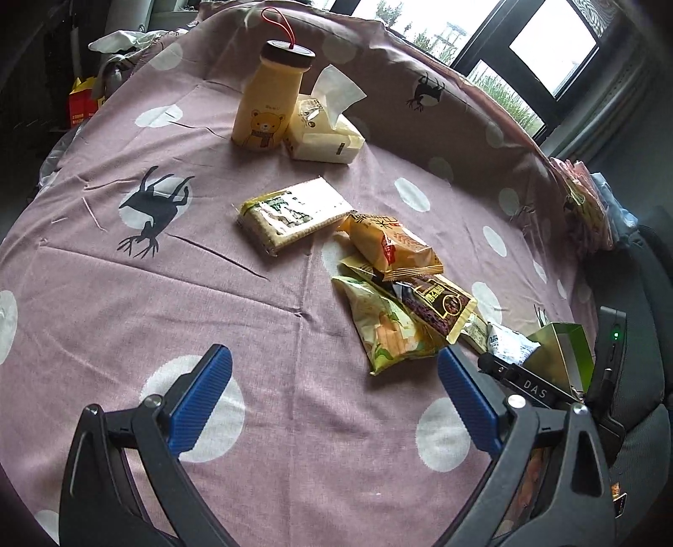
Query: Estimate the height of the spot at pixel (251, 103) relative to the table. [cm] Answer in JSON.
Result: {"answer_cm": 5.8}
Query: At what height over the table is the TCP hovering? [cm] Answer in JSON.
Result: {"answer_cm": 5.6}
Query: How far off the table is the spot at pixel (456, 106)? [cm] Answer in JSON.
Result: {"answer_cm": 13.6}
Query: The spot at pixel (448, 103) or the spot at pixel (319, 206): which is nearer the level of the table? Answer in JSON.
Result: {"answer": "spot at pixel (319, 206)"}
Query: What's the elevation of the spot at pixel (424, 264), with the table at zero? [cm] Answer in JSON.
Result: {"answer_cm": 3.3}
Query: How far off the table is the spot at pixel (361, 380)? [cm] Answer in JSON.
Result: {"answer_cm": 0.0}
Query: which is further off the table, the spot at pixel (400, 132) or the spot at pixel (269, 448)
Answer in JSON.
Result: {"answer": "spot at pixel (400, 132)"}
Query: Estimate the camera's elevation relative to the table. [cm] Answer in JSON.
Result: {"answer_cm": 17.4}
